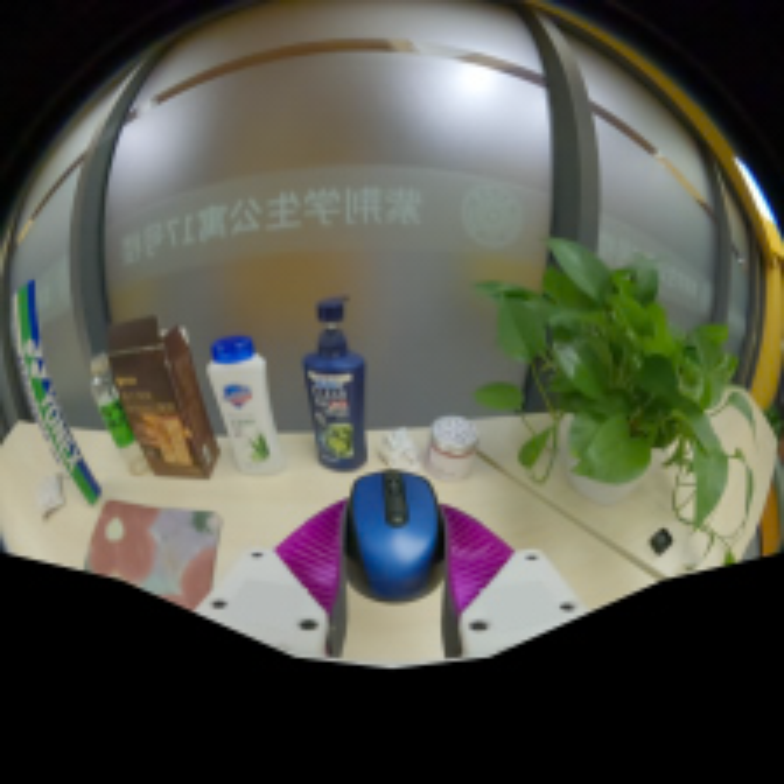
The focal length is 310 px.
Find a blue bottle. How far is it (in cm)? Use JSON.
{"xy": [334, 376], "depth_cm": 35.8}
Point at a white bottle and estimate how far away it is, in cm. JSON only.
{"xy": [239, 372], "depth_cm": 33.6}
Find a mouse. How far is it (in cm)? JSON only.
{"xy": [393, 519], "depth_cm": 11.4}
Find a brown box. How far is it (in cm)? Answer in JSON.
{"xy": [152, 372], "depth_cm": 29.7}
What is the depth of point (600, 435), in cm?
21.9
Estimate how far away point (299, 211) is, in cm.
42.0
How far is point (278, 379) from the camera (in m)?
0.571
